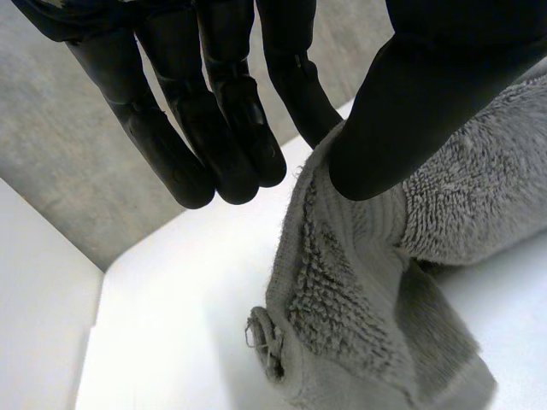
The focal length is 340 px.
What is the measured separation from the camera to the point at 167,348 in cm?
34.1

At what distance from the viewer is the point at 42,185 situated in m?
0.523

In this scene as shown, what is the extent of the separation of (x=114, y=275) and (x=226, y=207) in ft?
0.726

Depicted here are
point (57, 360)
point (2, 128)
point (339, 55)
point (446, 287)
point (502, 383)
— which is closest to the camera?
point (502, 383)

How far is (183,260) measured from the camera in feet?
1.551

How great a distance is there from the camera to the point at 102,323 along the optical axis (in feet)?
1.461

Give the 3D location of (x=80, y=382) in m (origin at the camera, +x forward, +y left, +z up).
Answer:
(0.367, 0.213, -0.193)

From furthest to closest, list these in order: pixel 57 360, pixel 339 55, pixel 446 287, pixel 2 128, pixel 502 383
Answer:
1. pixel 339 55
2. pixel 2 128
3. pixel 57 360
4. pixel 446 287
5. pixel 502 383

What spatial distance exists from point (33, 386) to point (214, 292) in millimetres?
191

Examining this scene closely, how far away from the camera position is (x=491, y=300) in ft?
0.714

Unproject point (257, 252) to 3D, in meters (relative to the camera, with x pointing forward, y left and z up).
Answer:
(0.395, 0.020, -0.052)

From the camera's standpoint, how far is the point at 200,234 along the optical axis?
0.511 m

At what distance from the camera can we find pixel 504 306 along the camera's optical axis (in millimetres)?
211

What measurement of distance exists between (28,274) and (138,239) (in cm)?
20.2

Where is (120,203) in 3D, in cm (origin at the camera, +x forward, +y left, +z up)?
(57.4, 26.5, 0.7)

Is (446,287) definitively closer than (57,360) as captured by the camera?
Yes

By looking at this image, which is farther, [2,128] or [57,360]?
[2,128]

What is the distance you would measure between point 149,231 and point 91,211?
0.330ft

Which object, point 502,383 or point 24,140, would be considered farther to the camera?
point 24,140

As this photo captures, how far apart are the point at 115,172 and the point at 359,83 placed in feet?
1.561

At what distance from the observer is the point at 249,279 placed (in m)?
0.363

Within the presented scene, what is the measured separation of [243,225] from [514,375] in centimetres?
34.1

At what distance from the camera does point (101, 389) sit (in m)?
0.341
